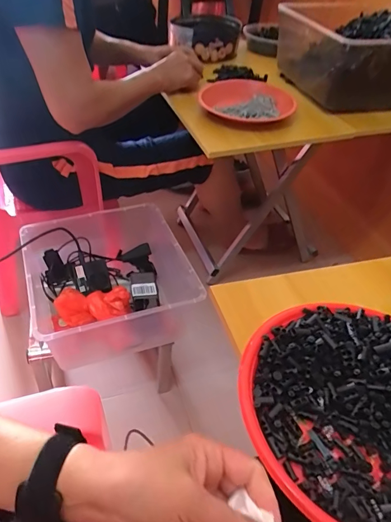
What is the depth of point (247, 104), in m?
0.811
